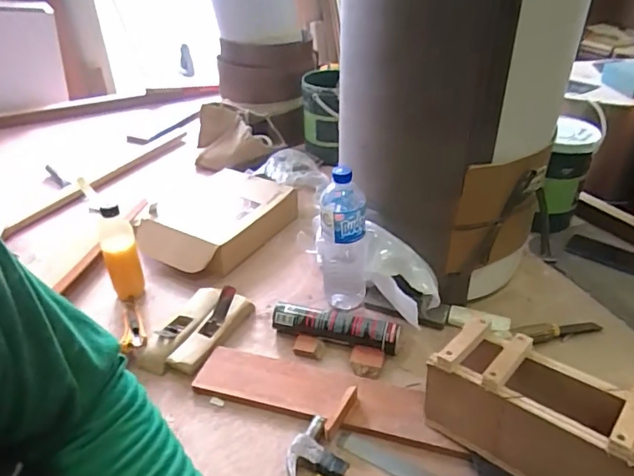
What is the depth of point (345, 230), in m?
0.781
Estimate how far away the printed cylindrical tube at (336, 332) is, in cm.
81.3
